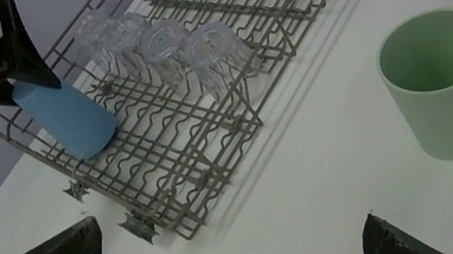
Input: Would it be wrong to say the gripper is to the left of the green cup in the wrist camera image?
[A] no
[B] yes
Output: [A]
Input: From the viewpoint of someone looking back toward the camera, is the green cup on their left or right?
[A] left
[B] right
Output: [A]
